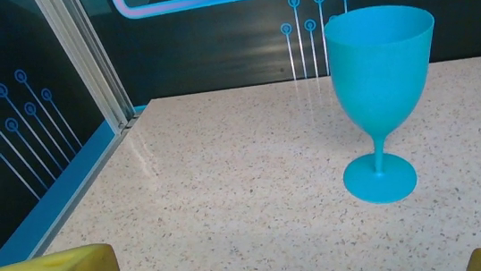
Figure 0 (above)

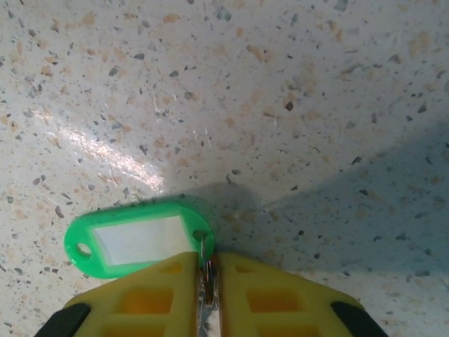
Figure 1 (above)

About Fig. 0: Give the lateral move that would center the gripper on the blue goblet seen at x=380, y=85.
Should be 2.6 in right.
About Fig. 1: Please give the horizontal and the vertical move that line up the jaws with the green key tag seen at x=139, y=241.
Translate 0.8 in left and 0.2 in up.
